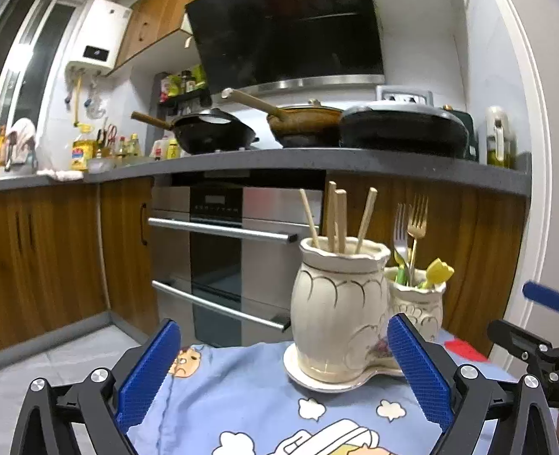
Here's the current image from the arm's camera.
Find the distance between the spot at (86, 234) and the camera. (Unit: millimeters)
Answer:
969 millimeters
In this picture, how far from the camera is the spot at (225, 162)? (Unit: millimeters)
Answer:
612 millimeters
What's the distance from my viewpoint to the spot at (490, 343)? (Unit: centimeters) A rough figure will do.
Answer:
38 centimeters
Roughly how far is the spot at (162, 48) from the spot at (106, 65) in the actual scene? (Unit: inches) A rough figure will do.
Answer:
19 inches
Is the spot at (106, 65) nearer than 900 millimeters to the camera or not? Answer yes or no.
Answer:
No
